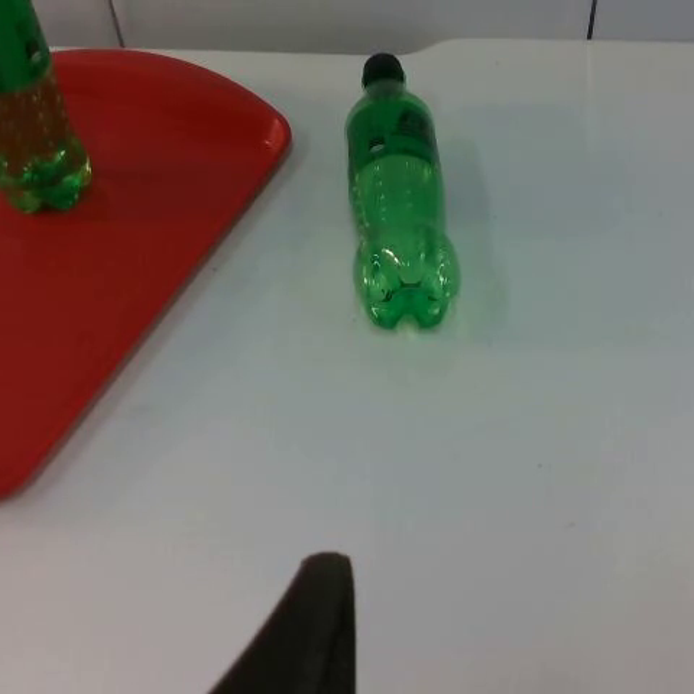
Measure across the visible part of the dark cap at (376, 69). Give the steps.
Actual size ~ 2.6 cm
Endpoints: (363, 72), (400, 66)
Size in the image = sqrt((400 - 363)**2 + (72 - 66)**2) = 37 px
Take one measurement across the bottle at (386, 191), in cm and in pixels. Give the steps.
Actual size ~ 5.7 cm
Endpoints: (349, 193), (443, 188)
Size in the image = sqrt((443 - 349)**2 + (193 - 188)**2) = 94 px
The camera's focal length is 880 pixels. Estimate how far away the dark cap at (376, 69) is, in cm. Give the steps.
Distance from the camera = focal length * actual size / size in the image = 880 * 2.6 / 37 = 61.8 cm
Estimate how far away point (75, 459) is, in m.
0.465
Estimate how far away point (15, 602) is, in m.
0.414
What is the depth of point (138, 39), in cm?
75.3
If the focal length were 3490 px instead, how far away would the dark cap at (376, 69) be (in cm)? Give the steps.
Distance from the camera = focal length * actual size / size in the image = 3490 * 2.6 / 37 = 245.2 cm
